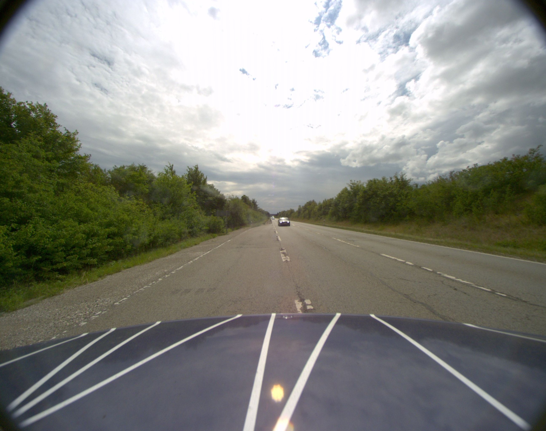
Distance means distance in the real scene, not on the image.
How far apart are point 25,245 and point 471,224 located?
2065 cm

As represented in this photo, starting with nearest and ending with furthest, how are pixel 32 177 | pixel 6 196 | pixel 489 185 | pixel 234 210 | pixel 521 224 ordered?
1. pixel 6 196
2. pixel 32 177
3. pixel 521 224
4. pixel 489 185
5. pixel 234 210

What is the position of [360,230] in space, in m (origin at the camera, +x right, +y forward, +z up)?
(9.44, 21.00, -1.46)

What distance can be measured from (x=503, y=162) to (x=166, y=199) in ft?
84.4

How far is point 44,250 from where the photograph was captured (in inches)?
215

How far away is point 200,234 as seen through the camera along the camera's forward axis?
17.4 meters

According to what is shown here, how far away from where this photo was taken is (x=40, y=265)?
18.1 feet

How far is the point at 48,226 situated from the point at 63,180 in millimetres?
4952

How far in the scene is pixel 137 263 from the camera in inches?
316

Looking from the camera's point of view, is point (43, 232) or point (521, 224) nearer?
point (43, 232)

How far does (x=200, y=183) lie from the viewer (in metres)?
25.6

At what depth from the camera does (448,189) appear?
16.4 meters

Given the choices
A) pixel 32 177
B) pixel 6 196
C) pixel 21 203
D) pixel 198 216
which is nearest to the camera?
pixel 6 196

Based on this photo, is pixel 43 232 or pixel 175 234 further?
pixel 175 234

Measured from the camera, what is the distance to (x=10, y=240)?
5291 millimetres

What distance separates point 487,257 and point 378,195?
55.8 ft

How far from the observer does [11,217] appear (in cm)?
522

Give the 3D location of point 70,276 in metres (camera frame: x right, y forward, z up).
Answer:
(-6.20, 5.83, -1.78)

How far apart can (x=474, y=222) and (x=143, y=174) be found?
23579 millimetres

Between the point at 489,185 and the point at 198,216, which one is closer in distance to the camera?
the point at 489,185

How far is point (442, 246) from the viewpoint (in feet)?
33.9

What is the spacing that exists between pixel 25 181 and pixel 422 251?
1512 cm

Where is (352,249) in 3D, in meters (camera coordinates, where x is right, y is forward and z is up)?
(3.78, 9.27, -1.54)
